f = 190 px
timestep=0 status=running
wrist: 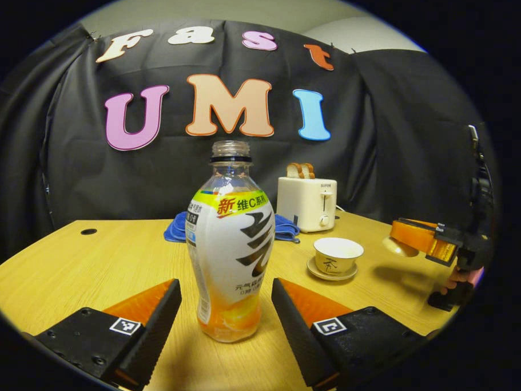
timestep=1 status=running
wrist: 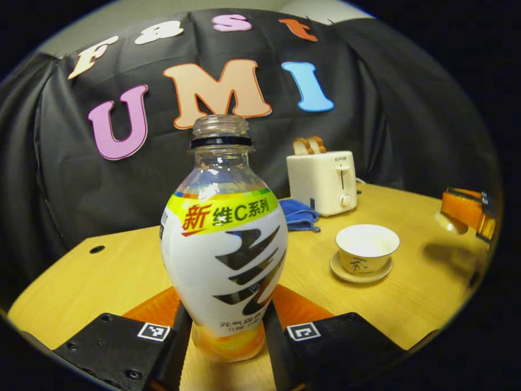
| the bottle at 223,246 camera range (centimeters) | 6.5 |
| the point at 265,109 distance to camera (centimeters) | 63.6 |
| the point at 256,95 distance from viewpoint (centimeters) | 61.6 |
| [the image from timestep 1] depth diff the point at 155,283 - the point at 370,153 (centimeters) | -48.2 |
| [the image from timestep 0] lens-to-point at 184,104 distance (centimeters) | 61.7 |
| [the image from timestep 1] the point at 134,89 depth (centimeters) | 48.8 |
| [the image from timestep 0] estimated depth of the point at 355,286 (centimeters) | 24.3 |
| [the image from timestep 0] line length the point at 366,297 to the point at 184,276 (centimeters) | 30.1 |
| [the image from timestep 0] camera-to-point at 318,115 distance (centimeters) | 80.9 |
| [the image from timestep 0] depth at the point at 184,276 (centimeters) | 25.9 |
